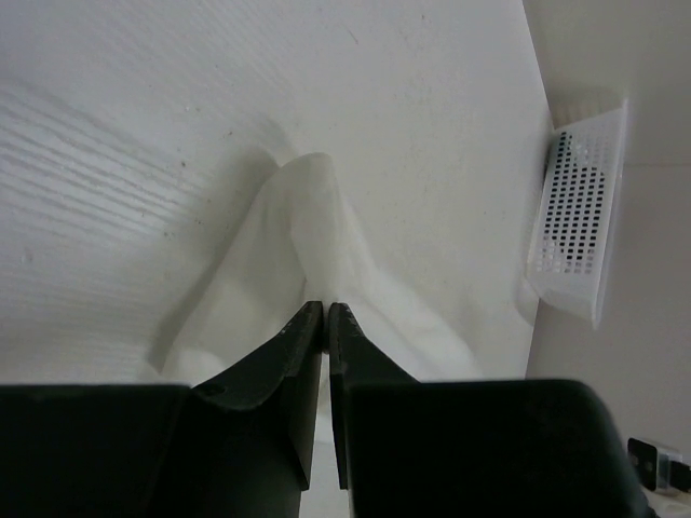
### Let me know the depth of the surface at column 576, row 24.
It's about 55.3 cm away.

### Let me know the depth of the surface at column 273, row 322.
It's about 19.3 cm away.

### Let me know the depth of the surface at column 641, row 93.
It's about 64.2 cm away.

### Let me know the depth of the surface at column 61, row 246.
It's about 13.8 cm away.

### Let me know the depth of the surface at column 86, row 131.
It's about 14.1 cm away.

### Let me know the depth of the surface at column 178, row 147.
It's about 16.8 cm away.

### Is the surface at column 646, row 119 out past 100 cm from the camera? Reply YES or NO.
NO

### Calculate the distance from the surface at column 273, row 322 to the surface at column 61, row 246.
The distance is about 8.9 cm.

